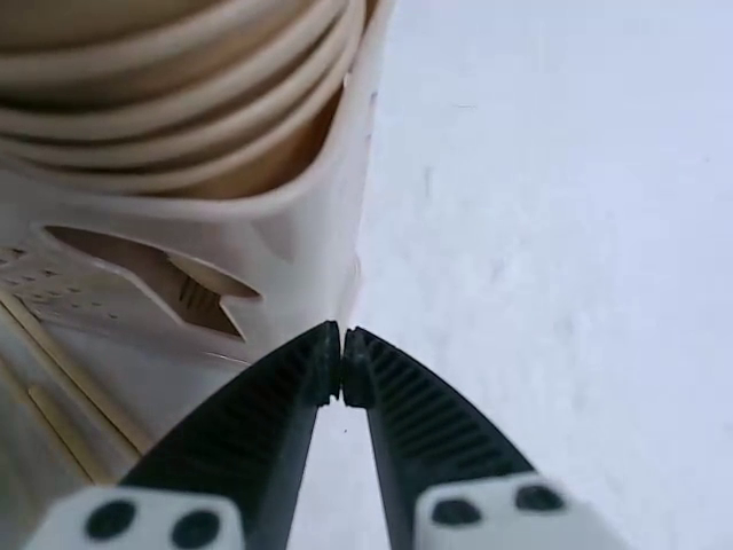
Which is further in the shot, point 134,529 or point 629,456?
point 629,456

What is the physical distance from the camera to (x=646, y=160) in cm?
29.4

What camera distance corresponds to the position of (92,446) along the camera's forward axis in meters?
0.217

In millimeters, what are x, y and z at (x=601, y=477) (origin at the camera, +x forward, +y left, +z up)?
(219, -95, -85)

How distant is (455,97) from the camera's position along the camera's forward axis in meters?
0.309

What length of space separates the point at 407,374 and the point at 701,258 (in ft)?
0.731

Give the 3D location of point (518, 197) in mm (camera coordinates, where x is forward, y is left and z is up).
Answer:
(279, -76, 42)

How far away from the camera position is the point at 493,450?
9.1 cm

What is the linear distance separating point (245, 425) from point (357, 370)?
0.034 meters

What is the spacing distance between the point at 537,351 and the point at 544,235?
2.51 inches

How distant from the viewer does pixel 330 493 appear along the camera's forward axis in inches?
8.36

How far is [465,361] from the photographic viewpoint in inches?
9.39

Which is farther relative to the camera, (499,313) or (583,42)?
(583,42)

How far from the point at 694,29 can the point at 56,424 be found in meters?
0.435

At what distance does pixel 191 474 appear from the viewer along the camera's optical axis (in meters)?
0.084

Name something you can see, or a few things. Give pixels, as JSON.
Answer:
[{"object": "cups", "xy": [171, 103]}]

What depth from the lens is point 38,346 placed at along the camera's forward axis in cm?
23.3

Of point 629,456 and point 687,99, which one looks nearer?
point 629,456
